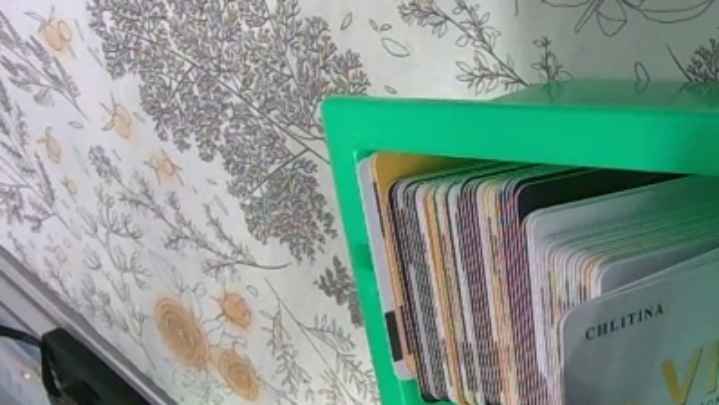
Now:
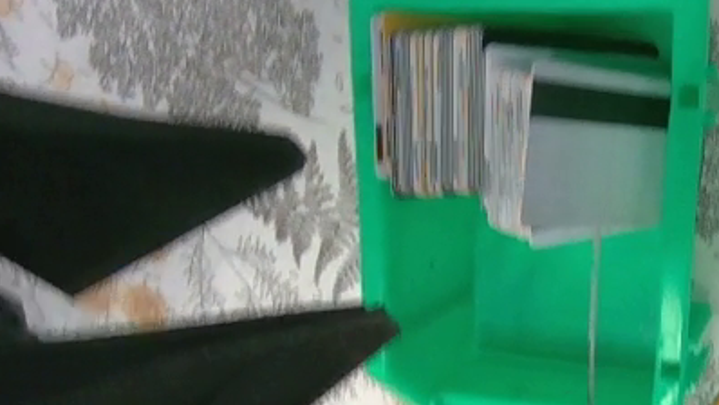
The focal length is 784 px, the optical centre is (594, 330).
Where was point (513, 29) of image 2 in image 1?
[575, 175]
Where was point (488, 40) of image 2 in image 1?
[529, 207]
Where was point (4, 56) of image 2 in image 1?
[68, 96]
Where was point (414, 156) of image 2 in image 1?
[443, 359]
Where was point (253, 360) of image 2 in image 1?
moved
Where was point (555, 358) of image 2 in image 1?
out of view
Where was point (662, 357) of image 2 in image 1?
out of view
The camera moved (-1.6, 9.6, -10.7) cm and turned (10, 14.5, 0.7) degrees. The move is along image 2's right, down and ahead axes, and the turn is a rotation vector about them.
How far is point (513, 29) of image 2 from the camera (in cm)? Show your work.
Same point in image 1: (575, 175)
Lens distortion: small
Without the rotation = (575, 175) rotated by (-10, -14.5, -0.7) degrees = (372, 313)
Parallax in y = 313 − 29 = 284 px
Pixels from centre = 313 − 330 = -17 px
Depth = (focal length × move down − pixels from centre × move ahead) / parallax = (784 × 9.6 − (-17) × (-10.7)) / 284 = (7526.4 − 181.9) / 284 = 7344.5 / 284 = 25.9 cm
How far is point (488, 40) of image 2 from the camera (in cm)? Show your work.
Same point in image 1: (529, 207)
Lens distortion: small
Without the rotation = (529, 207) rotated by (-10, -14.5, -0.7) degrees = (321, 345)
Parallax in y = 345 − 40 = 305 px
Pixels from centre = 345 − 330 = 15 px
Depth = (focal length × move down − pixels from centre × move ahead) / parallax = (784 × 9.6 − 15 × (-10.7)) / 305 = (7526.4 − (-160.5)) / 305 = 7686.9 / 305 = 25.2 cm
